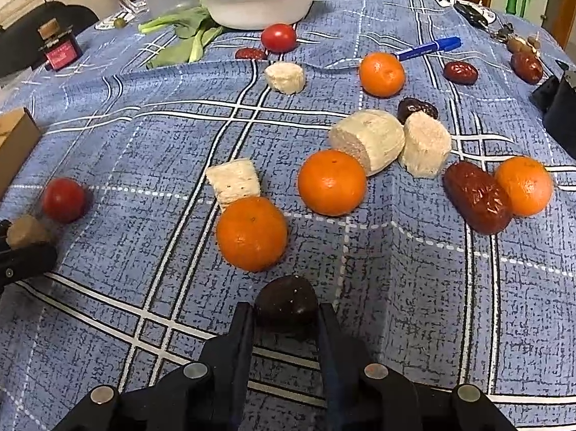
(1) With x increasing rightward, is the step dx from the image centre to the dark round fruit seen at x=410, y=105 positive?
Solution: yes
(2) Which side of the orange seen at x=331, y=182 needs a block so the blue pen seen at x=449, y=44 can't slide sideways into it, right or left, from the camera's view?
Solution: right
(3) A robot computes the horizontal offset from the orange seen at x=331, y=182 to the blue pen seen at x=449, y=44 in image pixels, with x increasing rightward. Is that offset positive or negative?
Solution: positive
(4) Bucketing x into two bins where bin 0 is the right half, which does the dark round fruit seen at x=410, y=105 fall in, column 0 or column 1?
Solution: column 0
